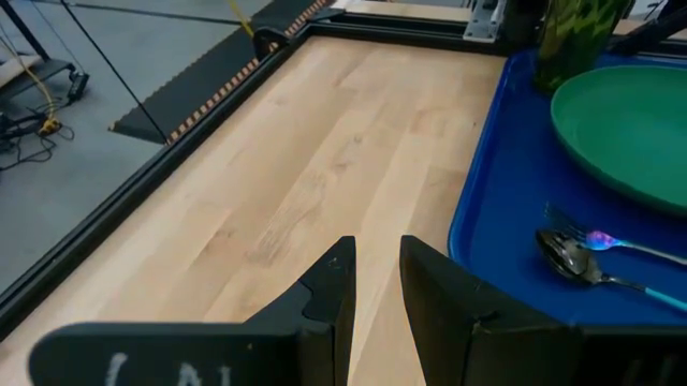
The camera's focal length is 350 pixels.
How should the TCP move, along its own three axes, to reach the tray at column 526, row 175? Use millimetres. 188 to the right, 53 down, 271 forward
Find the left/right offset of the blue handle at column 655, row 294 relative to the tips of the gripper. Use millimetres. 240 to the right
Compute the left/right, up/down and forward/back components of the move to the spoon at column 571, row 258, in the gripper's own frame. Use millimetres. 178 to the right, 92 down, 157 forward
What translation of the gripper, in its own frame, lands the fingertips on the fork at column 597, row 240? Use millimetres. 221 to the right, 91 down, 189 forward
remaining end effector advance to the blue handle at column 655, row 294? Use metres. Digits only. 0.140
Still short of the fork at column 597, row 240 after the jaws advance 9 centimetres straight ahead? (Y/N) Y
